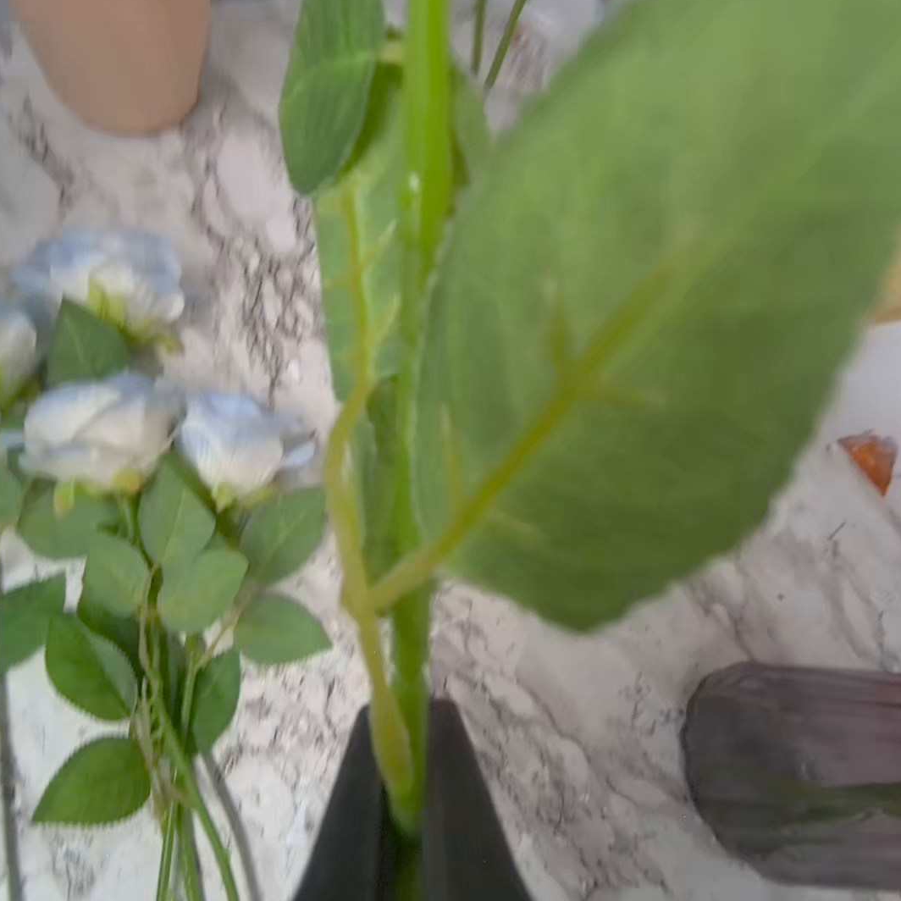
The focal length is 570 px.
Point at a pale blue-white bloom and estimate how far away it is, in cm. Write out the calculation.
Pixel: (244, 444)
Endpoints: (209, 393), (273, 481)
Apparent span = sqrt((273 - 209)^2 + (481 - 393)^2) = 109 px
Actual span: about 5.4 cm
Distance = focal length * actual span / apparent span = 570 * 5.4 / 109 = 28.2 cm
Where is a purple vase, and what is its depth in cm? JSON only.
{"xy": [859, 778], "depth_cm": 25.1}
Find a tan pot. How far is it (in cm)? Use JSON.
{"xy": [113, 16], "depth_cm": 32.9}
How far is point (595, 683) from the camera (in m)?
0.34
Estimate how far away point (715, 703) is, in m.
0.32
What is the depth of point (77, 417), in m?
0.26
